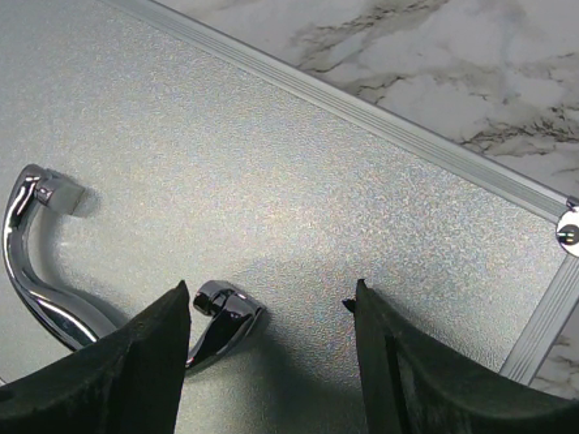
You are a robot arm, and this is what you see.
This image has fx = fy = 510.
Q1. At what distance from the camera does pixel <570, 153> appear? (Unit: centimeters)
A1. About 29.0 cm.

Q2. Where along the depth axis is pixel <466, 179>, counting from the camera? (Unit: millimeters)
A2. 144 mm from the camera.

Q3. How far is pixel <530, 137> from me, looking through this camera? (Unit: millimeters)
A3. About 296 mm.

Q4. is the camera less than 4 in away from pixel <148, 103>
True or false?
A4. False

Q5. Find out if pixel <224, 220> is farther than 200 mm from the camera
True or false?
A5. False

